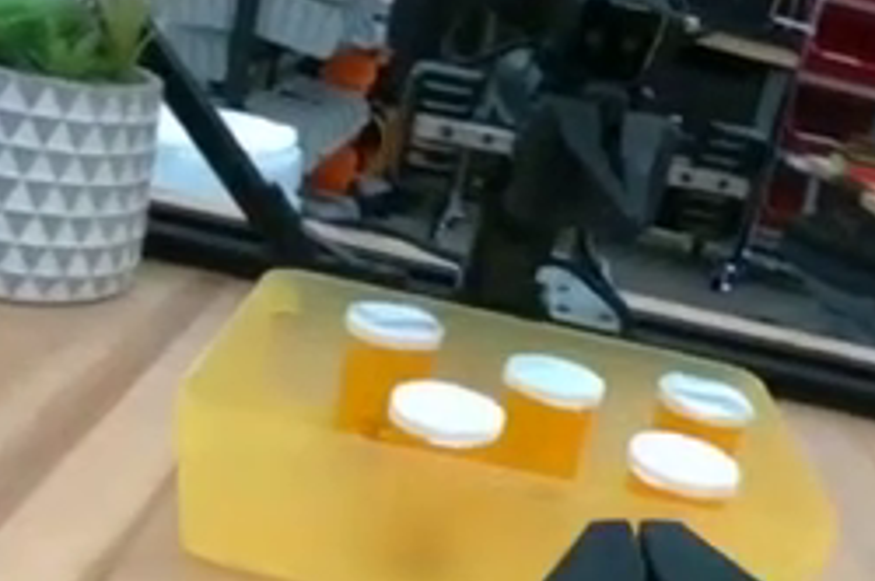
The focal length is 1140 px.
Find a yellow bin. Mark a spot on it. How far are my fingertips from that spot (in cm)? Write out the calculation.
Where the fingertips would meet: pixel (629, 562), depth ≈ 10.9 cm
Yellow bin: pixel (355, 516), depth ≈ 41.2 cm
Forward = object depth - fingertip depth = 41.2 - 10.9 = 30.3 cm
Right of the fingertips ≈ -7.0 cm
Down from the fingertips ≈ 3.5 cm
Straight-line distance = √(forward² + right² + down²) = √(30.3² + (-7.0)² + 3.5²) = 31.3 cm
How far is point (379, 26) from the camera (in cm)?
294.1
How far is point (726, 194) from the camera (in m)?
0.566
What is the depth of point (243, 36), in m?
2.675
